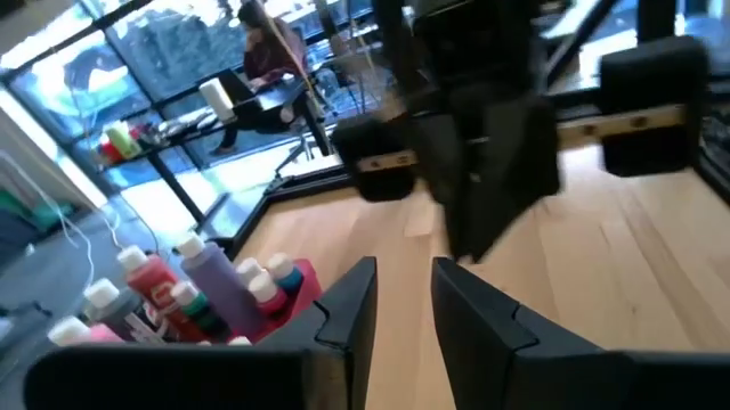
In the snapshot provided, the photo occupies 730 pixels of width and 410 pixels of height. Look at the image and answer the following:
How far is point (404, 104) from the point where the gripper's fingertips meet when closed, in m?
0.135

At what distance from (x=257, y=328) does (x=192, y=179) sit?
4110mm

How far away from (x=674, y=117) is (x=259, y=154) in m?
4.050

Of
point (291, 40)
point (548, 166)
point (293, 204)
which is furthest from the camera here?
point (291, 40)

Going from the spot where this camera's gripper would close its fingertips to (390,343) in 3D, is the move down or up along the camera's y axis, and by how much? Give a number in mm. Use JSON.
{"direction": "down", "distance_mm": 134}

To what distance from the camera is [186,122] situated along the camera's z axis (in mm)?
2361

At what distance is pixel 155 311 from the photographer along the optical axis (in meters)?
0.475

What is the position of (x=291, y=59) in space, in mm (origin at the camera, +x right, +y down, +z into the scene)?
(-508, -985, 2426)

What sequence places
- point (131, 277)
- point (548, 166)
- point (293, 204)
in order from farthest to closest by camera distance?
point (293, 204) → point (131, 277) → point (548, 166)

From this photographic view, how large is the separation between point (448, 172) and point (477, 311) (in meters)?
0.119

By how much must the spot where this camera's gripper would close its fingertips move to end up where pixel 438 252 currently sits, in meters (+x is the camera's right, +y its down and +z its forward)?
(0.087, 0.041, 0.401)

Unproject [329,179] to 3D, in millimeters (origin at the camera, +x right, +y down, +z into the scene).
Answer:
(-84, -63, 792)

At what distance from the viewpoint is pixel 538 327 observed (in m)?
0.065

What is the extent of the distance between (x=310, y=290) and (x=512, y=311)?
1.361 feet

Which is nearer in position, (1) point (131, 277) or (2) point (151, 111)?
(1) point (131, 277)

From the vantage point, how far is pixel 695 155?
0.558 feet

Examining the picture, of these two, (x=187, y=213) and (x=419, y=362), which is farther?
(x=187, y=213)

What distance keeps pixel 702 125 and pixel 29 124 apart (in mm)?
5362

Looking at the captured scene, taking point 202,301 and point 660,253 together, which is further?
point 202,301

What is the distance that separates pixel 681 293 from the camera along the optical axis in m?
0.341

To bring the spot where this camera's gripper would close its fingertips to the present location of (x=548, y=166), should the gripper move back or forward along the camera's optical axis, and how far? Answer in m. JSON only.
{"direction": "forward", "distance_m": 0.076}

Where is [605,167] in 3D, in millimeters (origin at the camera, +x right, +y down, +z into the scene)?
(125, -22, 194)

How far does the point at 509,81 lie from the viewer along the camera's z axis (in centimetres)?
19.6

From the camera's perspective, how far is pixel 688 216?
0.404 metres

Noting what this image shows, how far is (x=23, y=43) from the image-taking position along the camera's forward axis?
3541 millimetres

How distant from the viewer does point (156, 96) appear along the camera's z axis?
3716 millimetres

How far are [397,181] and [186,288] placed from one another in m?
0.368
